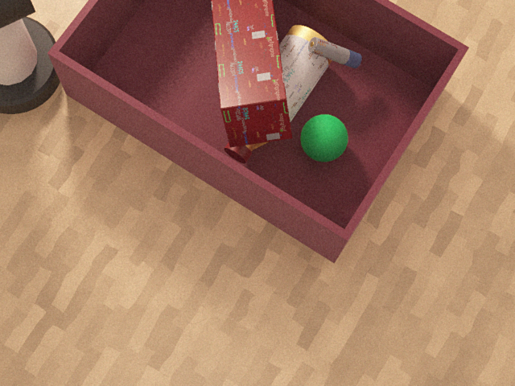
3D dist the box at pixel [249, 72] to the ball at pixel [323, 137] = 12 centimetres
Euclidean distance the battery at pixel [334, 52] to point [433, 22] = 17 centimetres
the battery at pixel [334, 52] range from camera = 105 centimetres
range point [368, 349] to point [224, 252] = 20 centimetres
